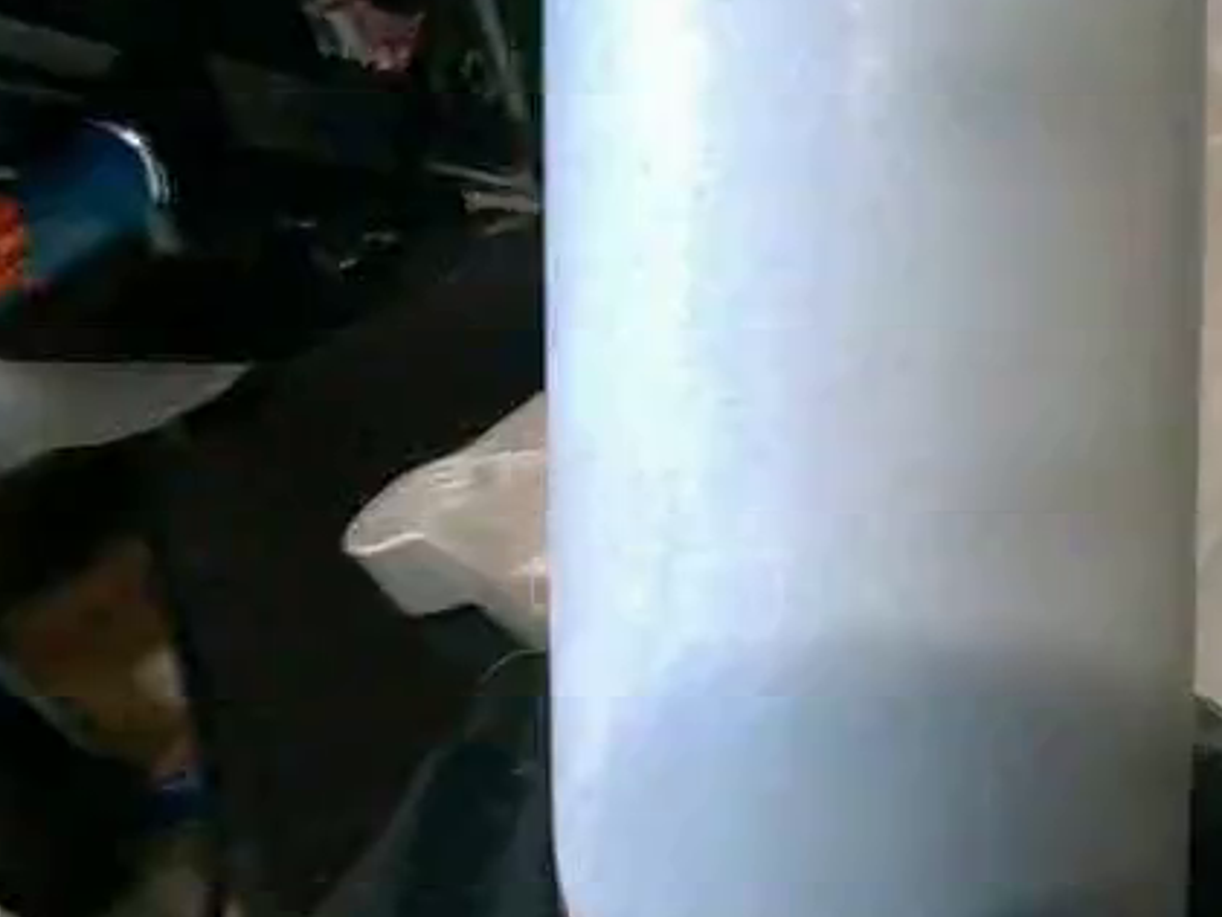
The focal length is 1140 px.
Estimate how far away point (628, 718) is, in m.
0.068
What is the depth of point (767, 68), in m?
0.061
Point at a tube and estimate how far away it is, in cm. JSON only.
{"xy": [875, 155], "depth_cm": 6.0}
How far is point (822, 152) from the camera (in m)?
0.061
